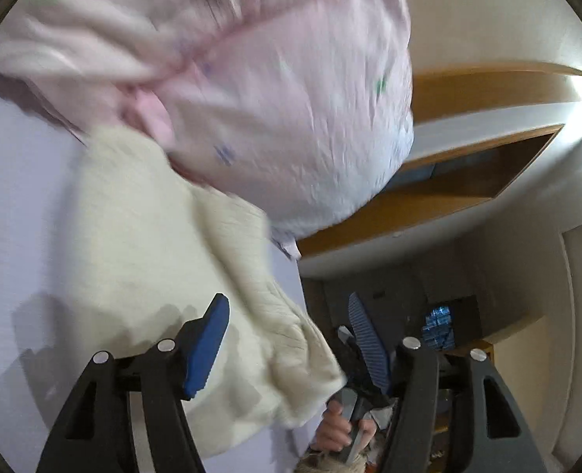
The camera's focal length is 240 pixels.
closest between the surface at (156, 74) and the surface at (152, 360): surface at (152, 360)
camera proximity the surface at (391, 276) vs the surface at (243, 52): surface at (243, 52)
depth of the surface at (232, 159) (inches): 8
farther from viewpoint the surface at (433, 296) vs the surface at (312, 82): surface at (433, 296)
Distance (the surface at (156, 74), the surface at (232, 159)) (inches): 4
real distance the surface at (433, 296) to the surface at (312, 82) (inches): 171
